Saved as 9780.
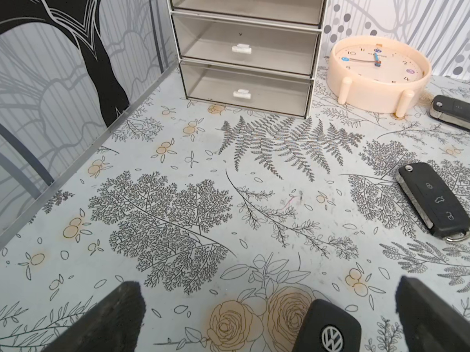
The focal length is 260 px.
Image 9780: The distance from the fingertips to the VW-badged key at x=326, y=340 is 3 in.
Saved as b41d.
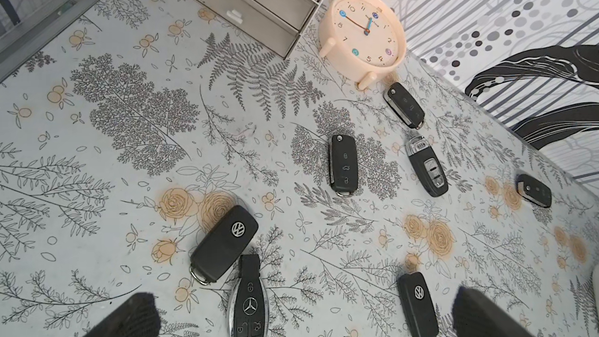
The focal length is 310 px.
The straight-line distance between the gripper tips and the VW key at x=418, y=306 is 12 in.
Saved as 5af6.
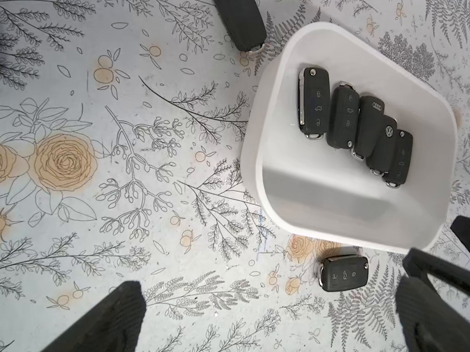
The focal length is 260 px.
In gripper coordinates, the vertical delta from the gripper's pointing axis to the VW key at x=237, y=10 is 3 in up.
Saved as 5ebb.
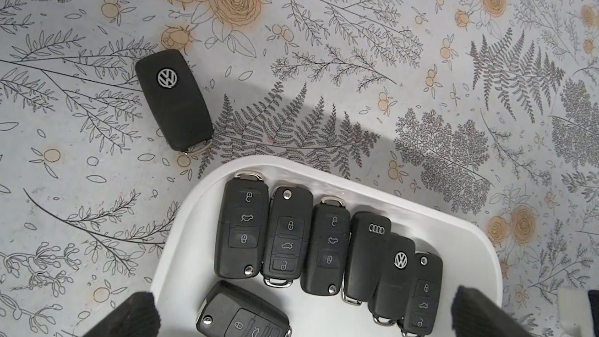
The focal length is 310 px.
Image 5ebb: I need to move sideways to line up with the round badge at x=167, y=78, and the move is 4 in to the left.
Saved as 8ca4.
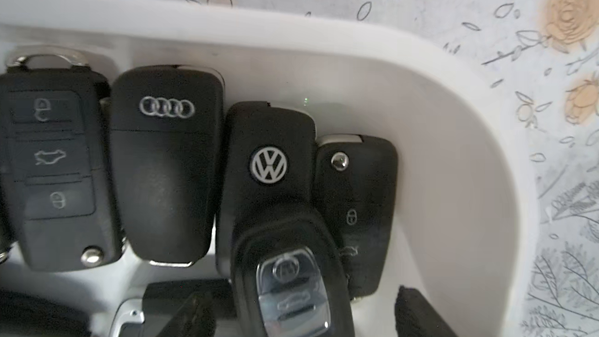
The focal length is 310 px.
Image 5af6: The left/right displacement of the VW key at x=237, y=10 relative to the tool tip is 1 in to the left.
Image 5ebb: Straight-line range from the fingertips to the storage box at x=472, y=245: 8 in.
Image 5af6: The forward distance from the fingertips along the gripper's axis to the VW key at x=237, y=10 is 8 in.
